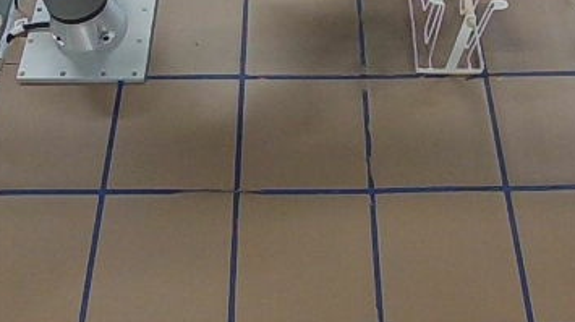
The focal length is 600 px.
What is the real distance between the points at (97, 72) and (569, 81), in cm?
92.2
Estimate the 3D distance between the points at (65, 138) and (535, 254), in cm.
86.0
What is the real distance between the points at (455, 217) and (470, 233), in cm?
3.6
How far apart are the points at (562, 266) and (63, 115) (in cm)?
93.2
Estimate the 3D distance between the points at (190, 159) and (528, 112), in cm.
64.3
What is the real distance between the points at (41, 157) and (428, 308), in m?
0.73
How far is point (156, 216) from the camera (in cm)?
104.3
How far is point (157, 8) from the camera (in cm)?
126.0
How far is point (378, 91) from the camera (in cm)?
116.1
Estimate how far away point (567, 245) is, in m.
1.01
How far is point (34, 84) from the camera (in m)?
1.18
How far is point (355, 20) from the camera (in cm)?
125.2
